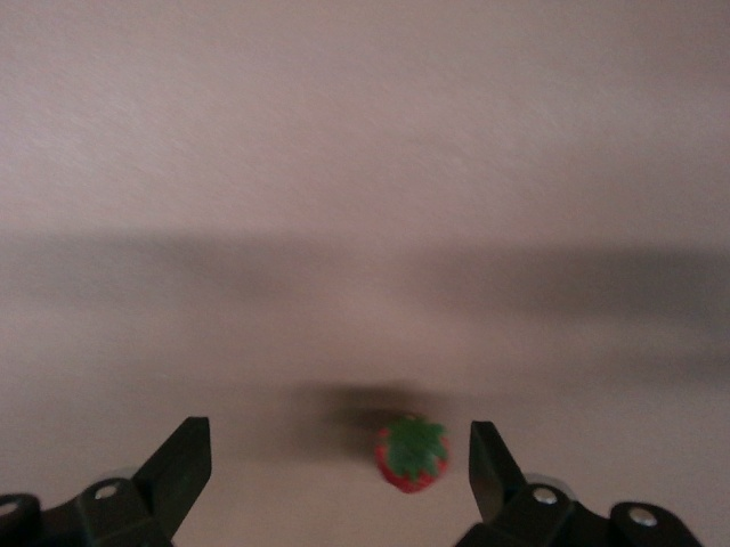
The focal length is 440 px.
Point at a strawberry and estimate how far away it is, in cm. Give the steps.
Position in the image: (412, 451)
Edges: (406, 415), (417, 492)
Size in the image = √((417 − 406)² + (492 − 415)²) = 78 px
Physical size ≈ 3.1 cm
Distance = focal length × physical size / size in the image = 440 × 3.1 / 78 = 17.5 cm
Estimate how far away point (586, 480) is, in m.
0.21
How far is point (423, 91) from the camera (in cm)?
17.7
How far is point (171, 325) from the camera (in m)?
0.19
